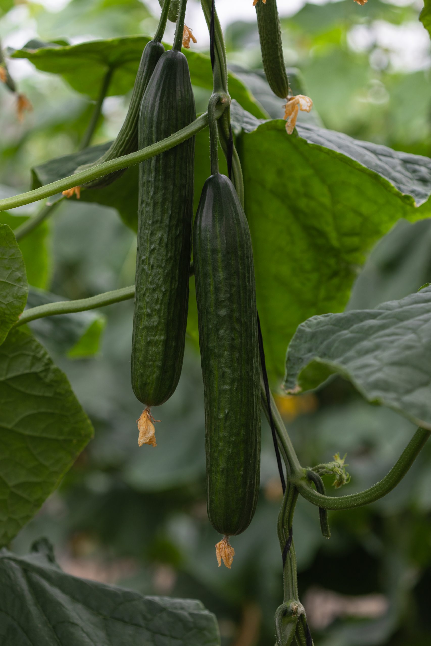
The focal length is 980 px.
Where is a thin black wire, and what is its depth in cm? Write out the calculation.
Location: (269, 404)
Edge pixels: (257, 315), (283, 493)
Apparent size = sqrt((283 - 257)^2 + (493 - 315)^2) = 180 px
Actual size: about 11.3 cm
Distance from the camera = focal length * actual size / apparent size = 980 * 11.3 / 180 = 61.5 cm
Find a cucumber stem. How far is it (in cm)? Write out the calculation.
Location: (78, 304)
Edge pixels: (14, 323), (193, 273)
Apparent size = sqrt((193 - 14)^2 + (323 - 273)^2) = 186 px
Actual size: about 12.8 cm
Distance from the camera = focal length * actual size / apparent size = 980 * 12.8 / 186 = 67.4 cm
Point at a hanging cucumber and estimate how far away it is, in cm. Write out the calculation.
Location: (229, 353)
Edge pixels: (216, 95), (229, 566)
Apparent size = sqrt((229 - 216)^2 + (566 - 95)^2) = 471 px
Actual size: about 26.8 cm
Distance from the camera = focal length * actual size / apparent size = 980 * 26.8 / 471 = 55.8 cm
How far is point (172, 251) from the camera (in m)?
0.576
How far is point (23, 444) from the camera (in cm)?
72.3
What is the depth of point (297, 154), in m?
0.741
